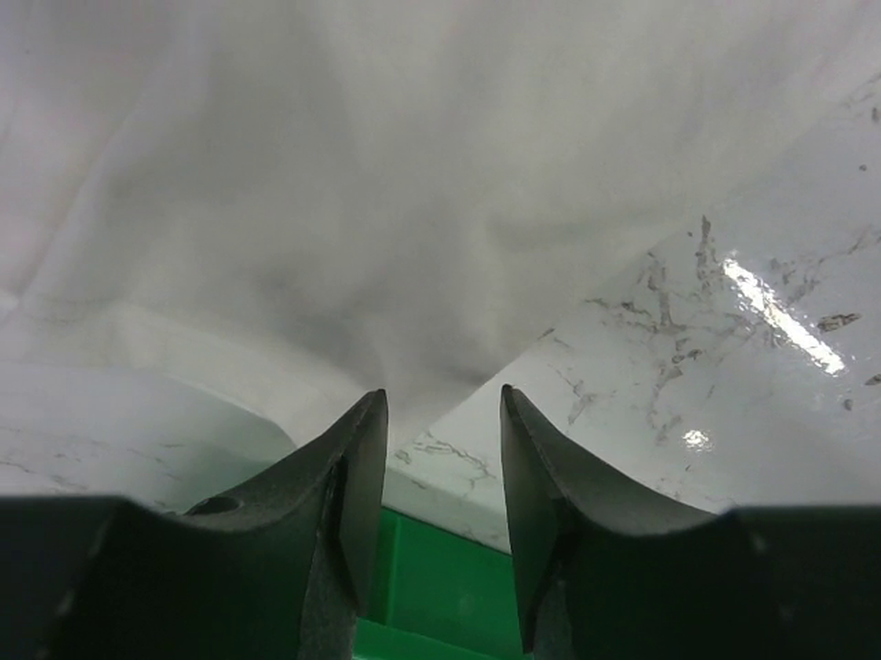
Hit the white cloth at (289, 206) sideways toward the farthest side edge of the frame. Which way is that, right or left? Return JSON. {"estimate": "right"}
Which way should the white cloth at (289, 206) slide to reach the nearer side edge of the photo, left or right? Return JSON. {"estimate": "left"}
